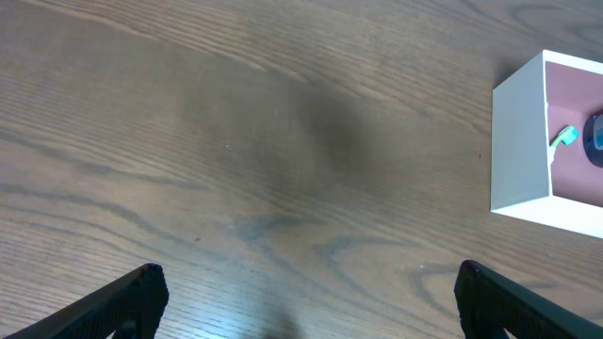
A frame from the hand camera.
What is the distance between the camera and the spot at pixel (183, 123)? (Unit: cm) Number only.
39
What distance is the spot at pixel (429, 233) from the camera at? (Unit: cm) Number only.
38
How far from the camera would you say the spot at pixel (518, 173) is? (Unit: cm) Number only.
36
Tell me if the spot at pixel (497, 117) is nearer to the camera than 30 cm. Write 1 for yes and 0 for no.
0
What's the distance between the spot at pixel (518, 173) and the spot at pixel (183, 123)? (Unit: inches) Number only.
16
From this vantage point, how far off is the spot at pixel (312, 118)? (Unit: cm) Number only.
41
